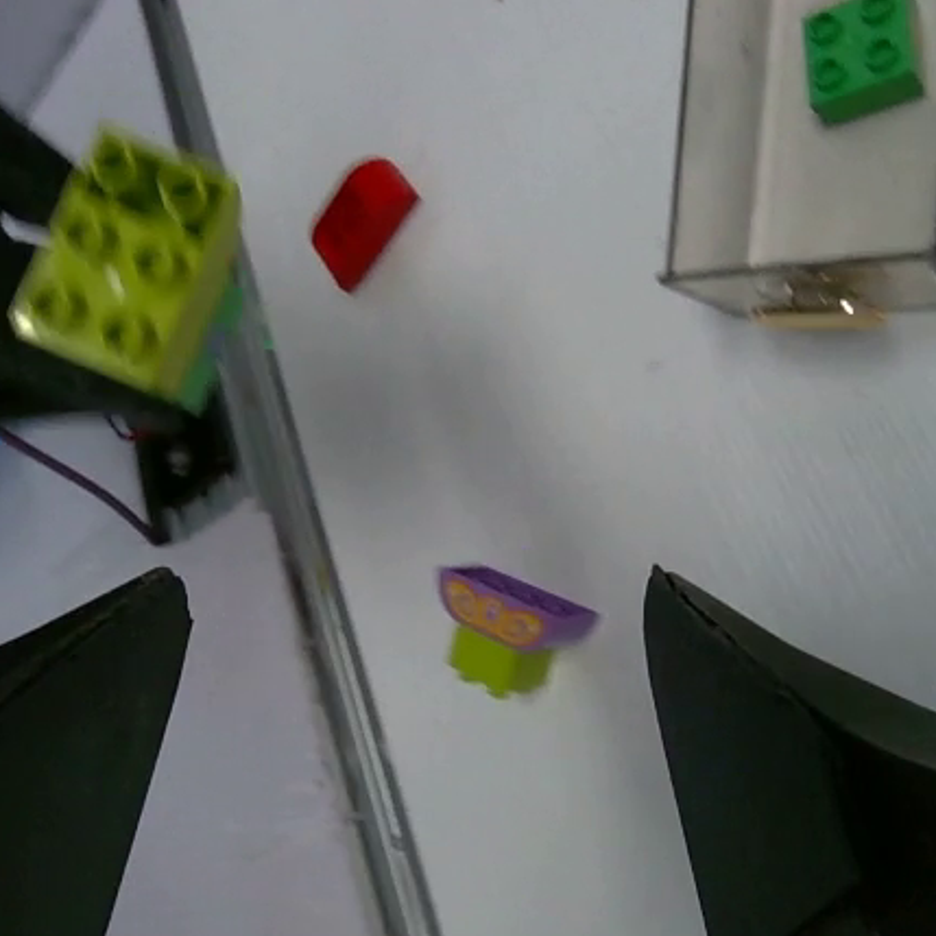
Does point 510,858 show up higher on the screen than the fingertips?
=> No
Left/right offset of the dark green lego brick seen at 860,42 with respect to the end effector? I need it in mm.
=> Right 137 millimetres
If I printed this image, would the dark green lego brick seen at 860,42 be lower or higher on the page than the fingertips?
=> Higher
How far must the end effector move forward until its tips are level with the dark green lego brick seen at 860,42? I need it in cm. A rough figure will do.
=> 20 centimetres
